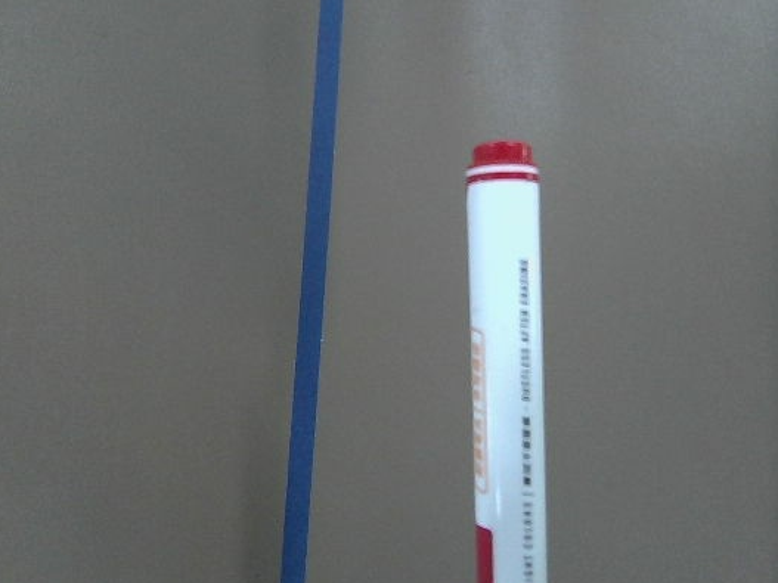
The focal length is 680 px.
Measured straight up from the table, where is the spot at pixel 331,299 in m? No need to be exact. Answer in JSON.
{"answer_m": 0.00}
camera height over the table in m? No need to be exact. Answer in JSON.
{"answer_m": 0.29}
